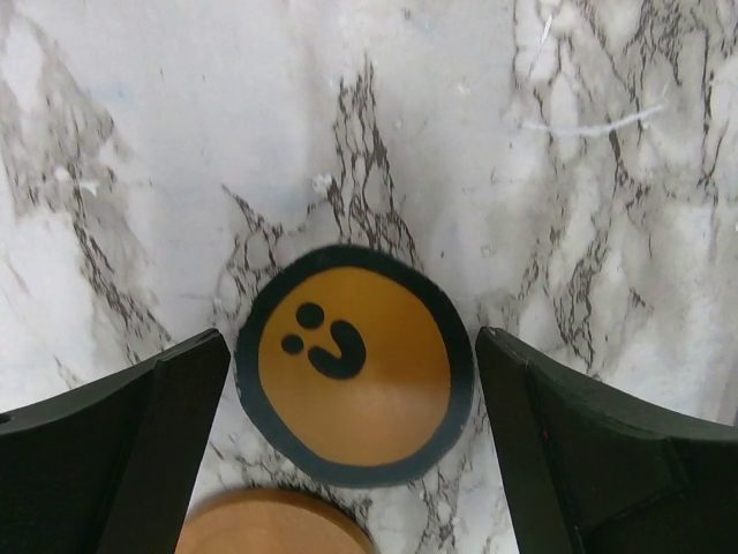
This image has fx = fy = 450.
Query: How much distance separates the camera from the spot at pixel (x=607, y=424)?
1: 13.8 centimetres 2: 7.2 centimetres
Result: 2
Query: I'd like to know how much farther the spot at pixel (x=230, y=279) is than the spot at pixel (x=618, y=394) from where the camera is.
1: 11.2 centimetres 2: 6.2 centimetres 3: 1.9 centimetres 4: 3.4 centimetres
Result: 2
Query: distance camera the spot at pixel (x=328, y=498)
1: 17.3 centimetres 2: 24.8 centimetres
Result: 1
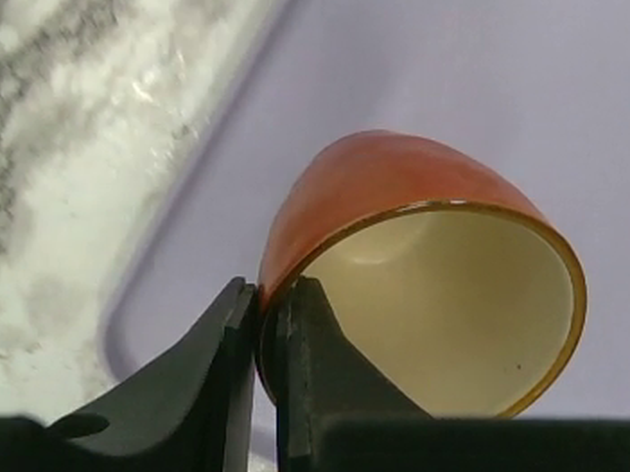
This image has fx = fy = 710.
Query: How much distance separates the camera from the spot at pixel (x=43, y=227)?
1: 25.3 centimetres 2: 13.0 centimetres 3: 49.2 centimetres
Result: 1
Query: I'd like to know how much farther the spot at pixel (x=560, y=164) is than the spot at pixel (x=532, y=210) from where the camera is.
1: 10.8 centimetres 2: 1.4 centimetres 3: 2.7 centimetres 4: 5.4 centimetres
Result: 1
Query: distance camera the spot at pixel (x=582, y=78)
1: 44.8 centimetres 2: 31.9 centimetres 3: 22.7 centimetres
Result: 3
